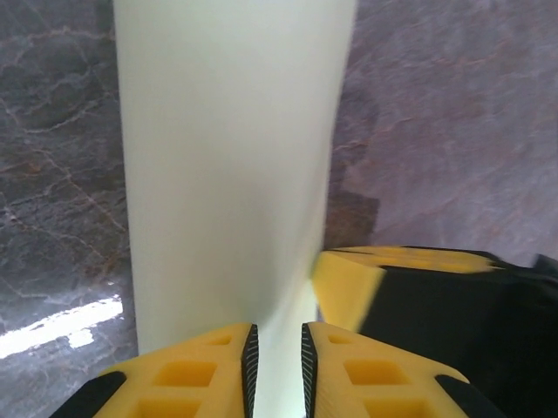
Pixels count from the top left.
Operator: Next, the distance between pixel (349, 136) and pixel (352, 13). Give it in cm.
Robot: 4.4cm
Operator: Along the camera's viewing axis, how much farther is pixel (351, 156) than pixel (117, 198) (cm)?
Robot: 4.2cm
Operator: Please compute the straight-line distance between pixel (117, 198) and pixel (465, 158). Give it in cm.
Robot: 17.3cm
Operator: How far is pixel (349, 136) from where the picture was taken (cm)?
Robot: 13.9cm
Operator: Camera-to-pixel (127, 293) range (cm)?
Robot: 11.1cm
Operator: Pixel (465, 158) is how far from the camera (cm)?
Robot: 18.4cm
Operator: What's the 3D distance pixel (510, 198) to pixel (127, 293) (cm)?
Robot: 23.4cm
